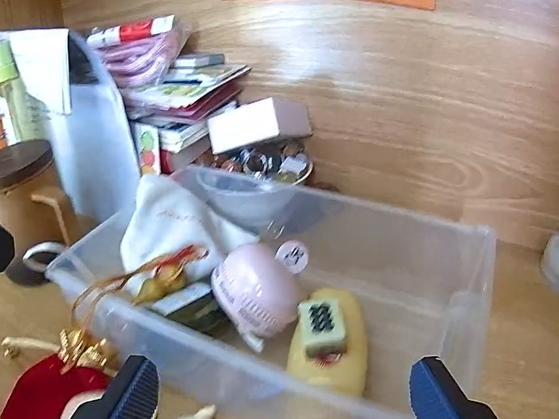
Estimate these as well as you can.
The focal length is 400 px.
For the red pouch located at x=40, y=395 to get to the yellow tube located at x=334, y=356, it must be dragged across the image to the right.
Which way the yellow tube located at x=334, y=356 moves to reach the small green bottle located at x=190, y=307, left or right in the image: left.
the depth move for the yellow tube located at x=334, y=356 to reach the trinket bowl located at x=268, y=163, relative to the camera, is farther
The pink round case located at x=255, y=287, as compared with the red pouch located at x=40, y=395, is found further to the right in the image.
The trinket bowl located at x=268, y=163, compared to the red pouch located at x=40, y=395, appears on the right side in the image.
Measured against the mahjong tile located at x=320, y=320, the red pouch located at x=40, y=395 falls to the left in the image.
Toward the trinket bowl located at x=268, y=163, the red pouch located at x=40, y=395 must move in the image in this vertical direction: up.
